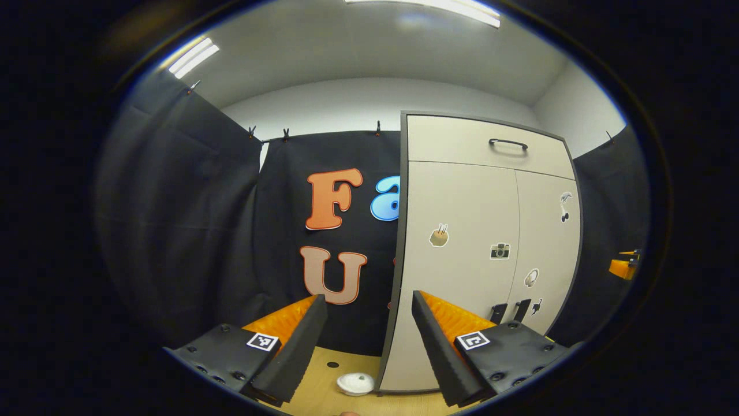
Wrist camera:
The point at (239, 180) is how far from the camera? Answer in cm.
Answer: 85.3cm
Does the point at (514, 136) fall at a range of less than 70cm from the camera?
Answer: yes
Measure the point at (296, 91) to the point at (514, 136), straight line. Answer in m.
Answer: 2.082m
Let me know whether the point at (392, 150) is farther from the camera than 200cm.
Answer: no
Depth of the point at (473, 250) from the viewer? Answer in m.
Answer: 0.323m
